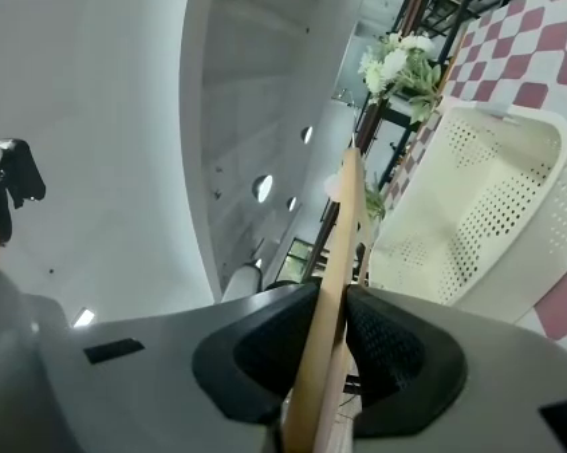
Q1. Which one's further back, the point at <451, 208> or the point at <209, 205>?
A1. the point at <209, 205>

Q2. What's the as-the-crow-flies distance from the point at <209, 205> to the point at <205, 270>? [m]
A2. approx. 1.43m

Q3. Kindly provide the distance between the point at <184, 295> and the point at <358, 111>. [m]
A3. approx. 5.74m

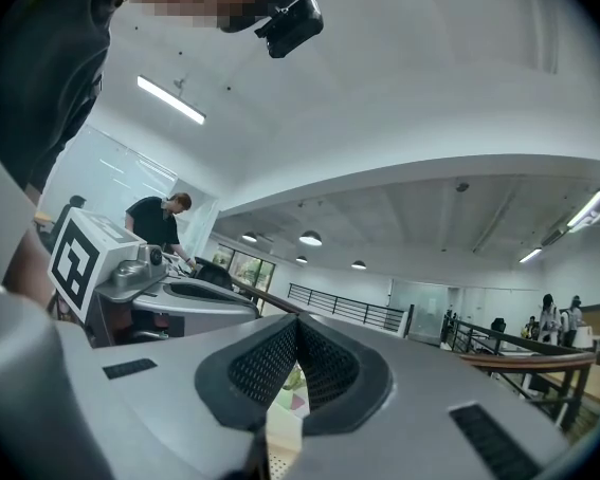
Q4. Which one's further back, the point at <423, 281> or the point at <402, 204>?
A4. the point at <423, 281>

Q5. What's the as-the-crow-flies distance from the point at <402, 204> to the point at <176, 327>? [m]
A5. approx. 3.78m

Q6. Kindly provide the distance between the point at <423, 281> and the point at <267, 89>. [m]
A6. approx. 5.77m

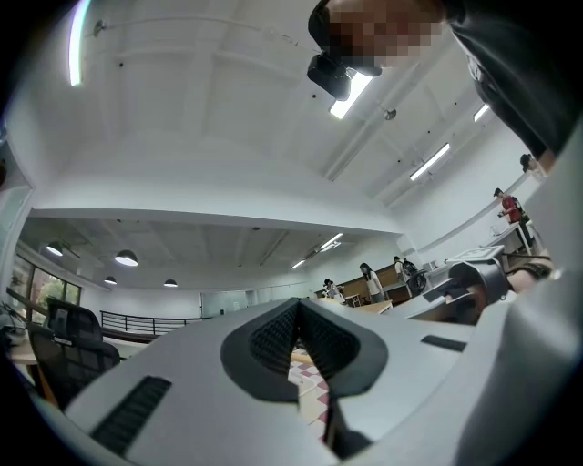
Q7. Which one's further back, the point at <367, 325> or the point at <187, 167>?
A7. the point at <187, 167>

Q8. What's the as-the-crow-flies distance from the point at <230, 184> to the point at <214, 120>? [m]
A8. approx. 1.15m

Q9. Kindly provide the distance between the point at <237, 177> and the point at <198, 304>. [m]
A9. approx. 5.16m

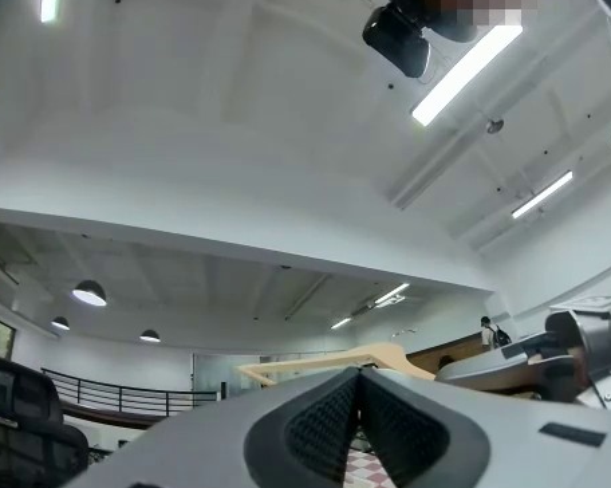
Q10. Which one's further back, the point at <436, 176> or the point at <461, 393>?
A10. the point at <436, 176>

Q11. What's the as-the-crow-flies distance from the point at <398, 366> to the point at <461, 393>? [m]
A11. approx. 0.17m

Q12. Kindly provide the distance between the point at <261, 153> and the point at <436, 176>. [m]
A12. approx. 2.23m

